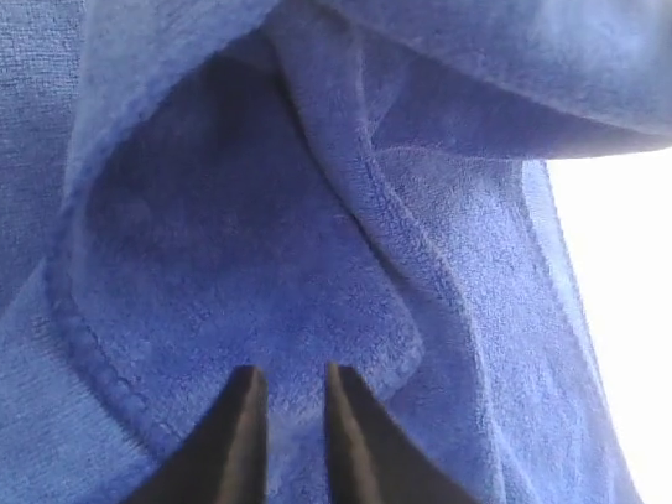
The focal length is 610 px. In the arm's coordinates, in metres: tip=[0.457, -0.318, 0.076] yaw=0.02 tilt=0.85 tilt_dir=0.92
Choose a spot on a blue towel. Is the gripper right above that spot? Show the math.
Blue towel: at (290, 172)
Spot straight below the gripper: (190, 411)
Gap right in the image: about 0.029 m
Gap up in the image: about 0.071 m
Image right, in the arm's axes = (cos(yaw), sin(yaw)) = (cos(0.02), sin(0.02)) = (1.000, 0.020)
Image up, in the arm's axes = (-sin(yaw), cos(yaw)) = (-0.020, 1.000)
Move = gap right * image right + gap up * image up = 0.029 * (1.000, 0.020) + 0.071 * (-0.020, 1.000) = (0.028, 0.072) m
New position = tip + move = (0.457, -0.318) + (0.028, 0.072) = (0.485, -0.246) m
Length of the move = sqrt(0.028^2 + 0.072^2) = 0.077 m
Lined up (within 0.02 m)? 0.077 >= 0.02, so no
